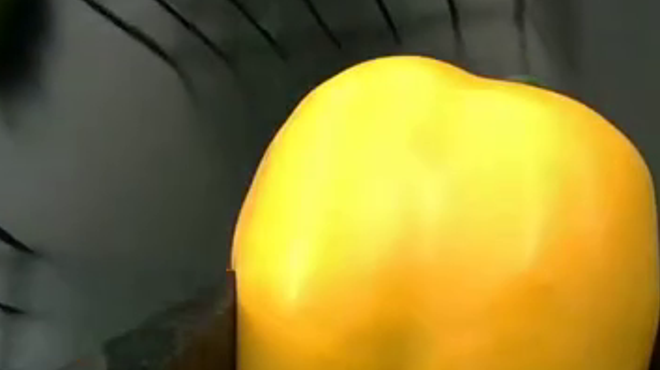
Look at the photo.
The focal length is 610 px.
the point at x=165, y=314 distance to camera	9 centimeters
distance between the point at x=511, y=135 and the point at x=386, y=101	2 centimeters
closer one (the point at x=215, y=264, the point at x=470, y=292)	the point at x=470, y=292
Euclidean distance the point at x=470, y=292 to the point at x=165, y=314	4 centimeters
